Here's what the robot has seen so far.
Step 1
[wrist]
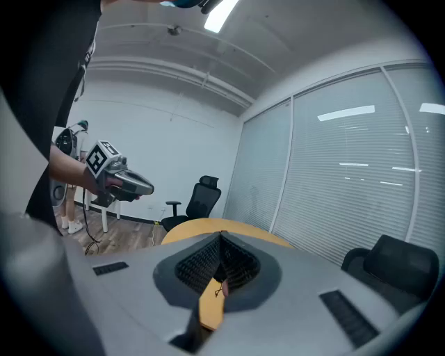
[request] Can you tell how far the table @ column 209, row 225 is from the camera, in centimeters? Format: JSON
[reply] {"estimate_cm": 85}
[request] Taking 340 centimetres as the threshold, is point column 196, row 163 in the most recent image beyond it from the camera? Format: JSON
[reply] {"estimate": false}
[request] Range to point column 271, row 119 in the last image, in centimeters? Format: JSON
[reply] {"estimate_cm": 127}
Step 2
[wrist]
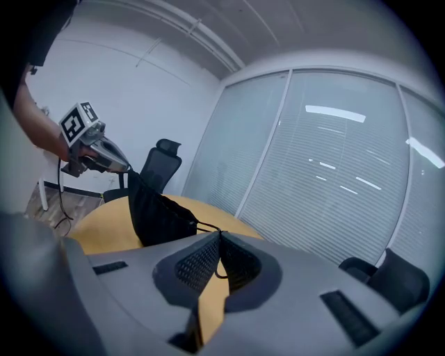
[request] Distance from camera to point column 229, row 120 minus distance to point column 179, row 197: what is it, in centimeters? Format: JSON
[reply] {"estimate_cm": 40}
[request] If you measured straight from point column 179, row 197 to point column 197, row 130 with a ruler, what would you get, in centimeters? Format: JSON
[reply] {"estimate_cm": 113}
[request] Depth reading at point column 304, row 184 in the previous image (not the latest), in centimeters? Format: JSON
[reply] {"estimate_cm": 78}
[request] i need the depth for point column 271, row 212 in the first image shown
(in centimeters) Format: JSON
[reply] {"estimate_cm": 104}
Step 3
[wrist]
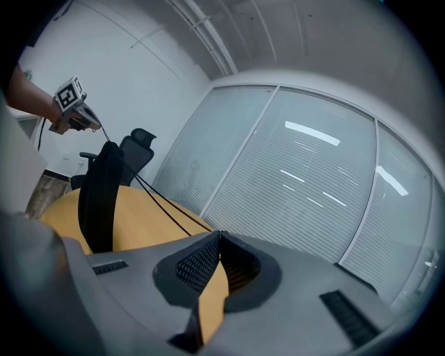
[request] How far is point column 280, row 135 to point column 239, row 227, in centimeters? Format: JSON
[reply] {"estimate_cm": 79}
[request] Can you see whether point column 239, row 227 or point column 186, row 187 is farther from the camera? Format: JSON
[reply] {"estimate": "point column 186, row 187"}
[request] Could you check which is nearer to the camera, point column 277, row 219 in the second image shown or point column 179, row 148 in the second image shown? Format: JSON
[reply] {"estimate": "point column 277, row 219 in the second image shown"}
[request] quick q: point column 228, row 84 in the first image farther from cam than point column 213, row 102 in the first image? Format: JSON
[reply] {"estimate": false}
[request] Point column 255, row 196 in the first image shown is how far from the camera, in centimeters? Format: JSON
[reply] {"estimate_cm": 130}
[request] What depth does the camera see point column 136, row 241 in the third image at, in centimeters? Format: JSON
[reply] {"estimate_cm": 32}
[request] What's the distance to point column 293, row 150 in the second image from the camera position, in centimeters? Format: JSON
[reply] {"estimate_cm": 66}
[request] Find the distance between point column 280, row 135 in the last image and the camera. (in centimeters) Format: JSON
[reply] {"estimate_cm": 76}
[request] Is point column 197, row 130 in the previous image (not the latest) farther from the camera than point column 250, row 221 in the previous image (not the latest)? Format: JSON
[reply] {"estimate": true}
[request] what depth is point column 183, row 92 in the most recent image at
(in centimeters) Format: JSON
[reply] {"estimate_cm": 124}
